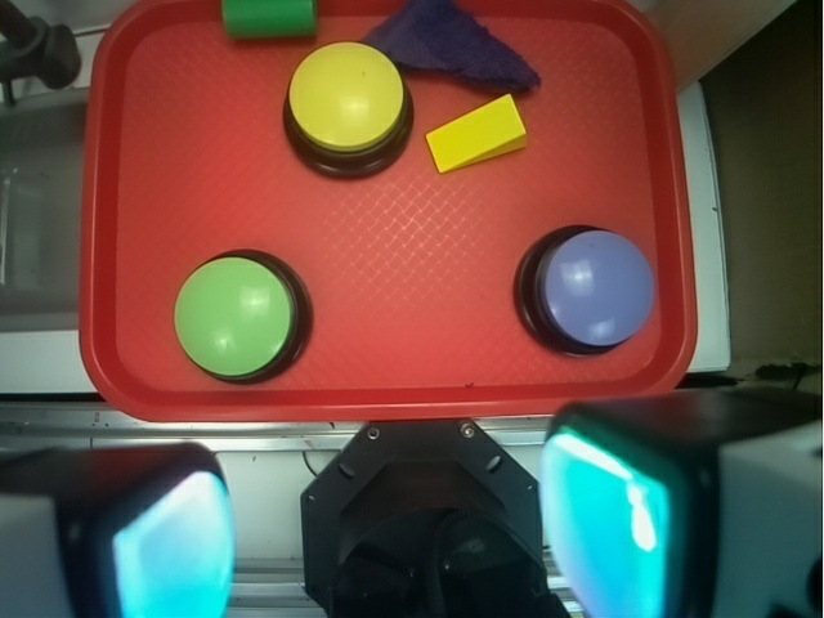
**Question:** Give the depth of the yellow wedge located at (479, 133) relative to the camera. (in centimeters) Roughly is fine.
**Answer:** 28 centimeters.

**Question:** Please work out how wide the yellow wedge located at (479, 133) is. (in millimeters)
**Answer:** 33 millimeters.

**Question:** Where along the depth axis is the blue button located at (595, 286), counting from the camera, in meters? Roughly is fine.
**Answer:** 0.25 meters.

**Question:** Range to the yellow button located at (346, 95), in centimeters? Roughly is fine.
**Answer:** 25 centimeters.

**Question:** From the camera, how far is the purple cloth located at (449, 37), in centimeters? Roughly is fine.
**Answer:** 28 centimeters.

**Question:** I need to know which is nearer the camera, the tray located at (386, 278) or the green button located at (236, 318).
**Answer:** The green button.

